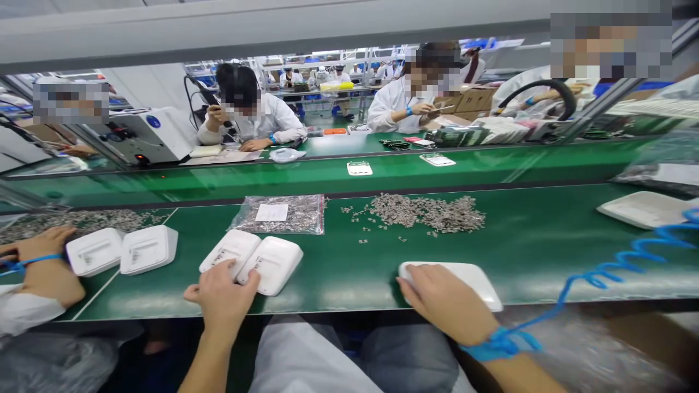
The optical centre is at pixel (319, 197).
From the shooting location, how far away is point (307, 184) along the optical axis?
1.398 meters

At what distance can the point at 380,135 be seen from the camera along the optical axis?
1066 mm

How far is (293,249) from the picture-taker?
0.361m

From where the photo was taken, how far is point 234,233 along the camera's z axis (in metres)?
0.407

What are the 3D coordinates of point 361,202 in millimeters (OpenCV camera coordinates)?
(129, 20, 526)

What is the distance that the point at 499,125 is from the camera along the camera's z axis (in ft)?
2.690

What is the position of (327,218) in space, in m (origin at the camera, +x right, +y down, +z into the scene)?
(0.020, 0.079, 0.477)

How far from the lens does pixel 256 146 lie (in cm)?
92.9

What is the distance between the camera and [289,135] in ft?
3.269

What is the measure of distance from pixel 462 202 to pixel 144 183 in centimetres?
140.1

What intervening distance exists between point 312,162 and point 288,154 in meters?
0.456

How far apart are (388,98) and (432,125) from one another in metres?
0.619

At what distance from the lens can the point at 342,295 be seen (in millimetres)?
322

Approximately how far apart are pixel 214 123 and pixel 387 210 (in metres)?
0.945

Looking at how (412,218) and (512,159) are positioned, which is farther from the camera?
(512,159)

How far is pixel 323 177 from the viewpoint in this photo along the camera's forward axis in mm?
1389

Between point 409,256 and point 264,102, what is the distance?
1.121 metres

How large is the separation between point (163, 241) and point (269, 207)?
0.886 ft

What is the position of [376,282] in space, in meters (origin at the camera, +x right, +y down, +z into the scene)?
(0.113, 0.224, 0.341)
